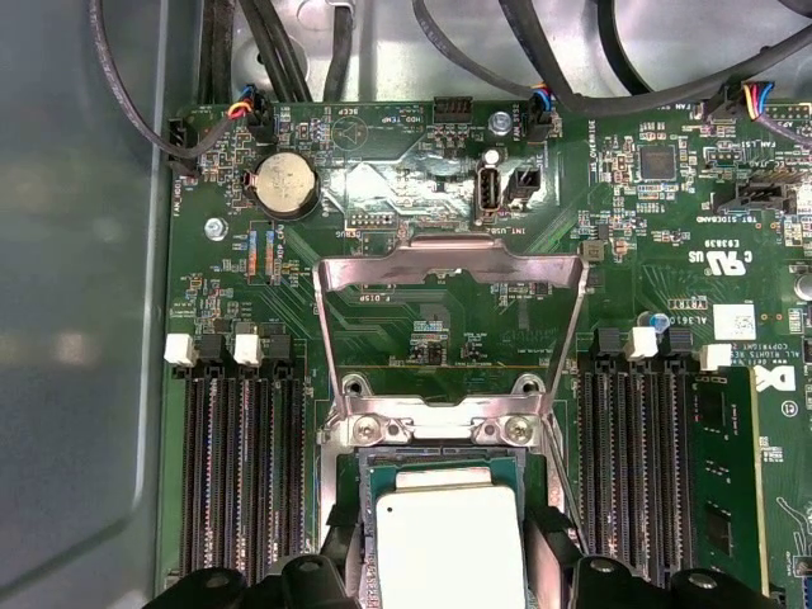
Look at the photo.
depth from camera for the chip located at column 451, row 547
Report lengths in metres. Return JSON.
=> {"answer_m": 0.145}
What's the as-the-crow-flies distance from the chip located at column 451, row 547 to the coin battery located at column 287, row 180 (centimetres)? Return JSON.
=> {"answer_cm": 12.3}
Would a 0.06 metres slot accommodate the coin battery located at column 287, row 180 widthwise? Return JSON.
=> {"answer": true}
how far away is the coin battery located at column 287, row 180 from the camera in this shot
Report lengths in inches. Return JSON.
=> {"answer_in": 6.4}
